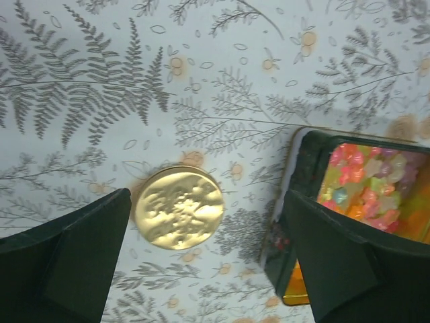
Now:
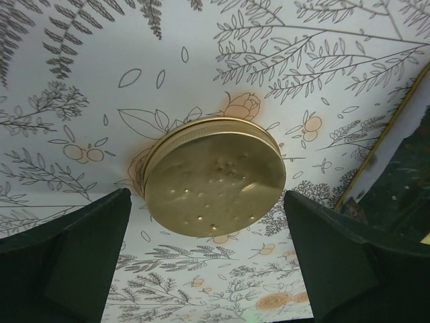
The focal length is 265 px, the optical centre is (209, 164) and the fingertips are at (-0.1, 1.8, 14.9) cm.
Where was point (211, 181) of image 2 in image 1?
[176, 206]
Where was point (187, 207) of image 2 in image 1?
[162, 224]
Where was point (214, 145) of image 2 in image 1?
[176, 180]
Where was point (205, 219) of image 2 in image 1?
[175, 235]
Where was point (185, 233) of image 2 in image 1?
[162, 246]
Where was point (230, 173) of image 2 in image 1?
[188, 200]
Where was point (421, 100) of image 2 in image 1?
[293, 153]
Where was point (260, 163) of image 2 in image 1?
[205, 192]
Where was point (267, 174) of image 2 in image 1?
[211, 200]
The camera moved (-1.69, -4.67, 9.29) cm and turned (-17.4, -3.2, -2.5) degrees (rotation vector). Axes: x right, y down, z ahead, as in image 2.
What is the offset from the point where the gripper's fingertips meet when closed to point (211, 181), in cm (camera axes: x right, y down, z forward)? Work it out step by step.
In image 1: (176, 206)
Lens distortion: small
With the camera's turn undone = (176, 206) rotated by (17.4, 3.2, 2.5) degrees = (191, 124)
Disparity in y = 124 - 181 = -57 px
Pixels from centre = 124 - 164 = -40 px
Depth = (focal length · move down - pixels from centre · move ahead) / disparity = (265 · (-4.67) - (-40) · 9.29) / (-57) = (-1237.55 - (-371.6)) / (-57) = -865.95 / (-57) = 15.2 cm
Right of the camera = (x - centre x) · depth / focal length = (211 - 209) · 15.2 / 265 = 0.1 cm
Down from the camera = (y - centre y) · depth / focal length = (181 - 164) · 15.2 / 265 = 1.0 cm
Offset = (right, down, depth) - fingertips = (0.1, 1.0, 15.2) - (-0.1, 1.8, 14.9) = (0.2, -0.8, 0.3) cm
Between the fingers? maybe
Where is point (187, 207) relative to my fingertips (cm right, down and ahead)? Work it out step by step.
In image 1: (162, 224)
Lens distortion: small
With the camera's turn undone = (162, 224) rotated by (17.4, 3.2, 2.5) degrees = (177, 141)
Disparity in y = 141 - 207 = -66 px
Pixels from centre = 141 - 164 = -23 px
Depth = (focal length · move down - pixels from centre · move ahead) / disparity = (265 · (-4.67) - (-23) · 9.29) / (-66) = (-1237.55 - (-213.67)) / (-66) = -1023.88 / (-66) = 15.5 cm
Right of the camera = (x - centre x) · depth / focal length = (187 - 209) · 15.5 / 265 = -1.3 cm
Down from the camera = (y - centre y) · depth / focal length = (207 - 164) · 15.5 / 265 = 2.5 cm
Offset = (right, down, depth) - fingertips = (-1.3, 2.5, 15.5) - (-0.1, 1.8, 14.9) = (-1.2, 0.7, 0.6) cm
Between the fingers? maybe
